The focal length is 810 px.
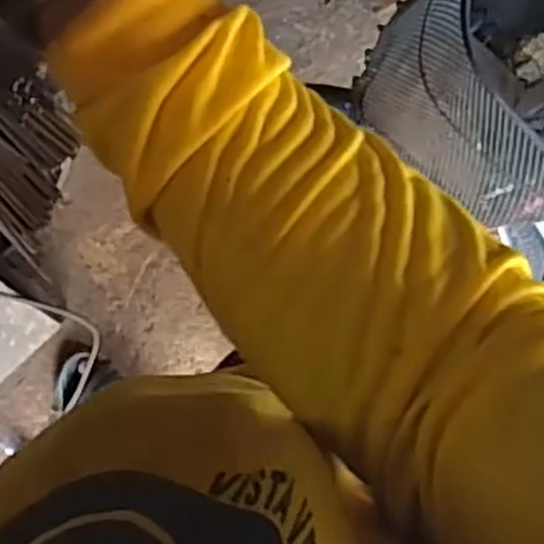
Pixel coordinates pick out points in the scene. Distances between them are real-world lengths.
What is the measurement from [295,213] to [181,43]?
75 millimetres

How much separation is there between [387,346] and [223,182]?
83mm

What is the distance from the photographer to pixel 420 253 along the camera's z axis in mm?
297

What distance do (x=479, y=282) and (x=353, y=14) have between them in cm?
105.7

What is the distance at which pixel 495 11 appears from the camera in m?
0.880

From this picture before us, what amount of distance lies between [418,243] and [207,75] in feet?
0.322

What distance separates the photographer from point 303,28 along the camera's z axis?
4.191 ft

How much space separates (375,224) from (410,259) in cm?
1.7

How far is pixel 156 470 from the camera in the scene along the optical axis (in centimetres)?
34.8

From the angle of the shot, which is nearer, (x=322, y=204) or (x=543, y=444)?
(x=543, y=444)

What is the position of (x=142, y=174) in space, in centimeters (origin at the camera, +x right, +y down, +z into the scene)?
(-4.9, -3.8, 30.6)

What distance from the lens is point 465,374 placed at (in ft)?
0.927

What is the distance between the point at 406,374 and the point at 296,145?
0.297 ft

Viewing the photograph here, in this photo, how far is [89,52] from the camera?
28.9cm

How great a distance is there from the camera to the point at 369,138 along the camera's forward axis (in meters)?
0.321

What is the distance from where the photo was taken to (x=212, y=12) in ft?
0.966

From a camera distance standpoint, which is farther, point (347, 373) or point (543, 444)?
point (347, 373)

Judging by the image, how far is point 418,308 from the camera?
0.964 feet

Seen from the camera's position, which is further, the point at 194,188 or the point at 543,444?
the point at 194,188

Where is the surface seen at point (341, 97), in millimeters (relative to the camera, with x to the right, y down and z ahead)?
(70, -178, 807)

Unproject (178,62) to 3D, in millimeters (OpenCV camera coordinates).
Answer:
(-34, -76, 285)
